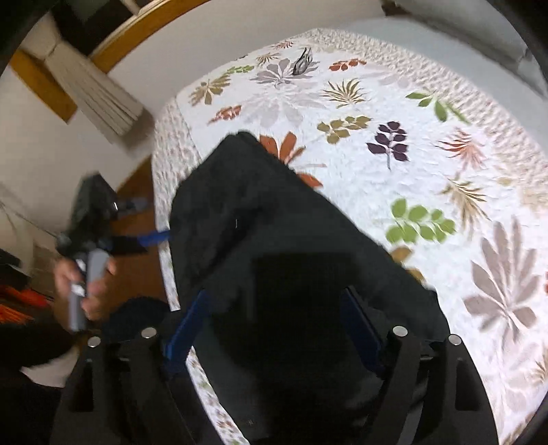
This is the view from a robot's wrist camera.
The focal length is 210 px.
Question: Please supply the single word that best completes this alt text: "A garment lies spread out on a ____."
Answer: Bed

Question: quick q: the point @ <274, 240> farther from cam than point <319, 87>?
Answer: No.

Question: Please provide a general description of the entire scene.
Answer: A black piece of clothing or cloth lies across a bed covered with a white, leaf-patterned bedspread. Dark gripper fingers extend into view from the bottom edge, and on the left a hand holds another gripper-like device. A pale wall and a brown floor are visible in the background.

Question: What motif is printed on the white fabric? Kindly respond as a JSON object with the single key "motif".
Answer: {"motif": "leaves"}

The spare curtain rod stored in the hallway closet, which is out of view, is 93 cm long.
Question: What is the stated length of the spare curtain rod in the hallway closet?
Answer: 93 cm

